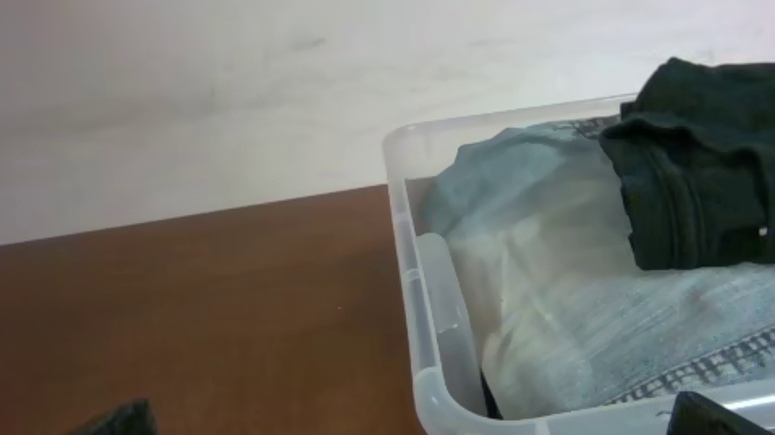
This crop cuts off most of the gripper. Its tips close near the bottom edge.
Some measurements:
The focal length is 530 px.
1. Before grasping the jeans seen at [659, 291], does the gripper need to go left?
No
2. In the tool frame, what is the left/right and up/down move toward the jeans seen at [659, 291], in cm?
10 to the right and 4 down
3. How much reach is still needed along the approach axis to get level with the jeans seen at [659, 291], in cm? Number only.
11
